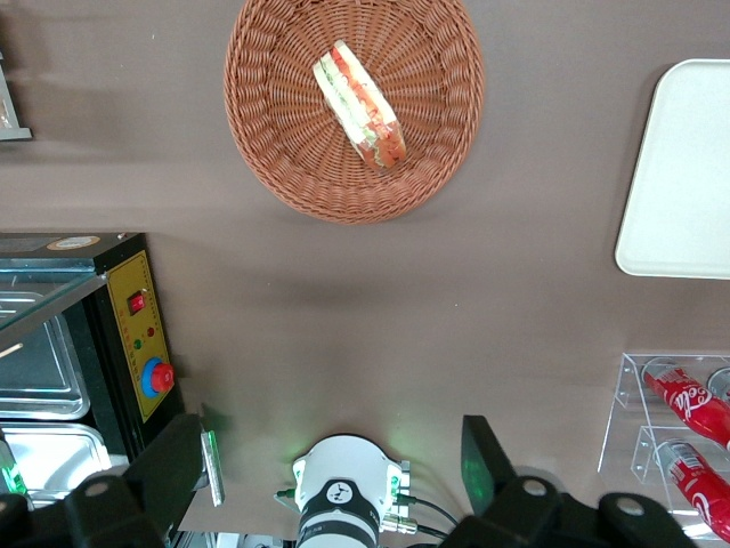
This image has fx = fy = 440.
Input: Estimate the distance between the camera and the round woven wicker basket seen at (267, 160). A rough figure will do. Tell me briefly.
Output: 544 mm, roughly.
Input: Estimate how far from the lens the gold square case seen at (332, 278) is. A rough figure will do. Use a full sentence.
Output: I don't see any gold square case in this image.
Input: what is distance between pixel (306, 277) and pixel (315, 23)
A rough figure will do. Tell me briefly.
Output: approx 326 mm
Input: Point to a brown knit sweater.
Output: I don't see any brown knit sweater in this image.
